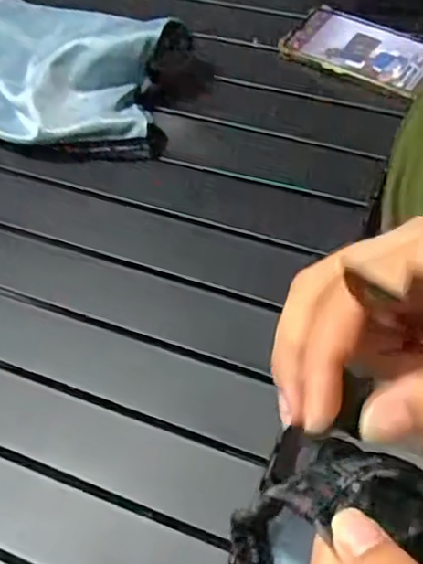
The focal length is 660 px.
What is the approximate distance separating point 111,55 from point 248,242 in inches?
8.69

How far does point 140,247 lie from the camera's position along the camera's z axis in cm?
55.8

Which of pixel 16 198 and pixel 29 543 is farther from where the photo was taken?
pixel 16 198

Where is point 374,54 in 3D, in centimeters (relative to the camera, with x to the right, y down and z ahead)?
(15.8, -22.1, 64.3)

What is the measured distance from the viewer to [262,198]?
1.877ft

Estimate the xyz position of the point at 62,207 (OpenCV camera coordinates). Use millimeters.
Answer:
(-132, -66, 596)

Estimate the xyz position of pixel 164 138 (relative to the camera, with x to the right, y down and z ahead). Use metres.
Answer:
(-0.044, -0.135, 0.630)

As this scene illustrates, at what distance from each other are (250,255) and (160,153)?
14.9 centimetres

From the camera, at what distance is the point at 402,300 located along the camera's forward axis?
202 millimetres

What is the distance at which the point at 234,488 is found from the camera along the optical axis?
0.438m

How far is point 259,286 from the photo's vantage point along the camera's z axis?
52.4cm

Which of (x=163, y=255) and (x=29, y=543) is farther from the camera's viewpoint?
(x=163, y=255)

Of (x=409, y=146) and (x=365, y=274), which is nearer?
(x=365, y=274)

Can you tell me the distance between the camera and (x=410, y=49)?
635 millimetres

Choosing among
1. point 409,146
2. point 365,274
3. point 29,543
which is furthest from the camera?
point 409,146

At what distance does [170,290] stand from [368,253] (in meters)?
0.326

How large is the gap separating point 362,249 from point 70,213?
412 mm

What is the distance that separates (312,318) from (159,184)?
1.325 feet

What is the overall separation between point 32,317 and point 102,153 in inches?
6.86

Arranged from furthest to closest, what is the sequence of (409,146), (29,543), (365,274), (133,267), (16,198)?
(16,198), (133,267), (409,146), (29,543), (365,274)

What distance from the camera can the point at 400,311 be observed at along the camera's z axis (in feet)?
0.662

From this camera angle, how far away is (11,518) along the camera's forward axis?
0.440 metres

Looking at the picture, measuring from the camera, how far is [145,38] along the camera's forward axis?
60.0cm
